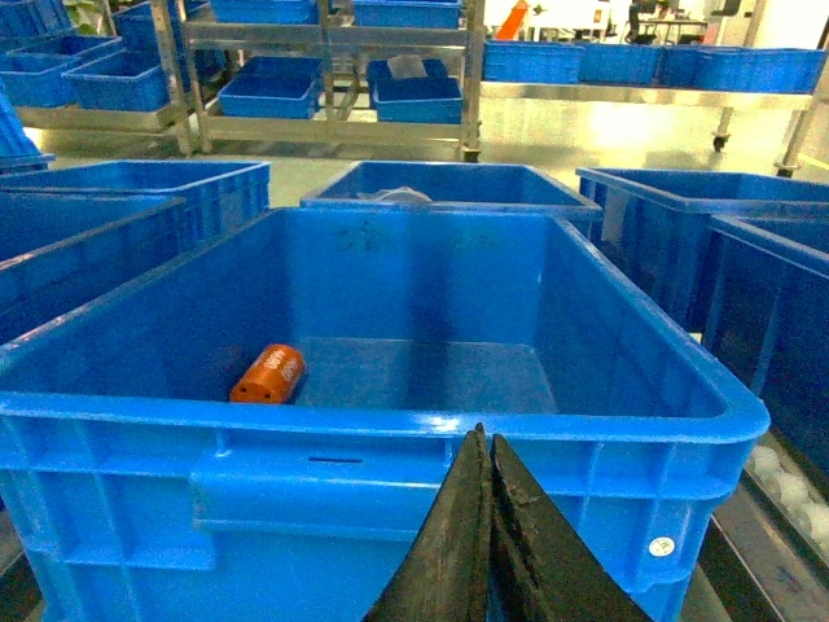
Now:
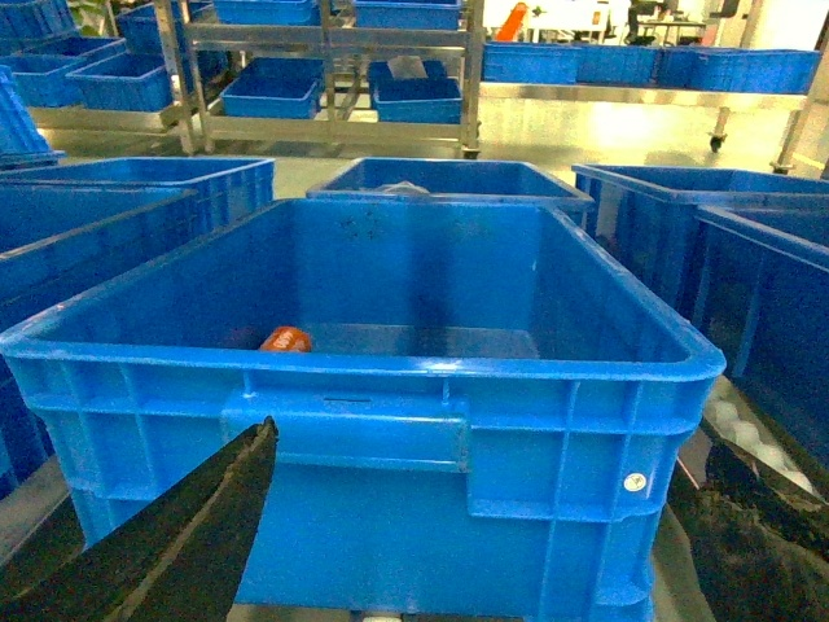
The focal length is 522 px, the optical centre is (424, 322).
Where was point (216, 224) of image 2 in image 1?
[207, 233]
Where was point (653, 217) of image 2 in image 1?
[662, 225]
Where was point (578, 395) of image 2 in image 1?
[600, 456]
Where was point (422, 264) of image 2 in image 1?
[422, 276]
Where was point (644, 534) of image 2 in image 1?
[671, 599]
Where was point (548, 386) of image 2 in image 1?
[566, 446]
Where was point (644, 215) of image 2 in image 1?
[653, 223]
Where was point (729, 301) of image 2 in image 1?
[745, 316]
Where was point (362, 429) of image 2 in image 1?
[351, 495]
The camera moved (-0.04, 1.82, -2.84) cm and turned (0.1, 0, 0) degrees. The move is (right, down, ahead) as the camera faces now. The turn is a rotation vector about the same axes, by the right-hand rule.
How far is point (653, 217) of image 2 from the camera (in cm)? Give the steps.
Same point in image 1: (662, 225)
Lens distortion: small
Without the rotation = (662, 225) rotated by (-0.1, 0, 0) degrees = (662, 226)
Shift in x = 662 - 653 = 9 px, too small to triangulate
Depth by eye ≈ 69.4 cm
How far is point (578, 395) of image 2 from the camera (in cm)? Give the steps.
Same point in image 1: (600, 456)
Lens distortion: small
Without the rotation = (600, 456) rotated by (-0.1, 0, 0) degrees = (600, 457)
Shift in y = 457 - 395 = 62 px
Pixels from centre = 457 - 322 = 135 px
Depth = (focal length × move down - pixels from centre × move ahead) / shift = (522 × 1.82 - 135 × (-2.84)) / 62 = (950.04 - (-383.4)) / 62 = 1333.44 / 62 = 21.5 cm
